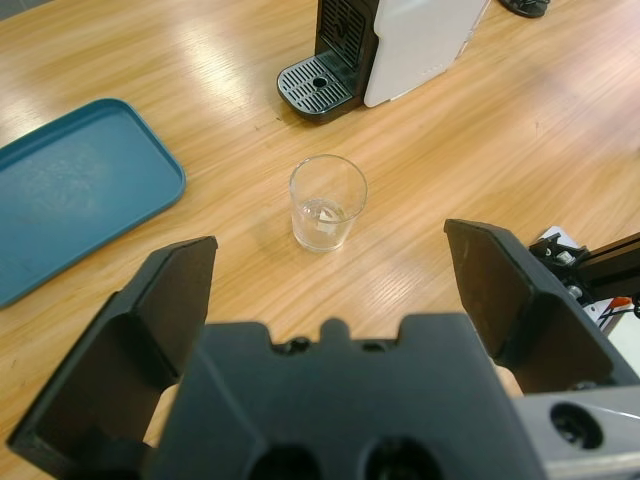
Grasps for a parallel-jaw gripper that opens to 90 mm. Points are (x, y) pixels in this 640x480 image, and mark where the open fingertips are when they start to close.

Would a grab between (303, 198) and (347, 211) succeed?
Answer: No

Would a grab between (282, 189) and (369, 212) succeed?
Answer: Yes

